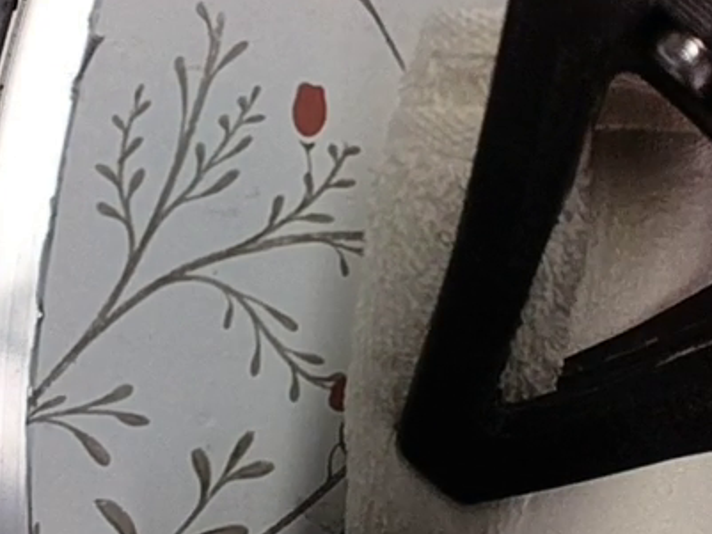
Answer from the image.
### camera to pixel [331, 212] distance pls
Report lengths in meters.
0.094

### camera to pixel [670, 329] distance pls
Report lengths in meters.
0.078

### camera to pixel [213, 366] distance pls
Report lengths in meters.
0.091

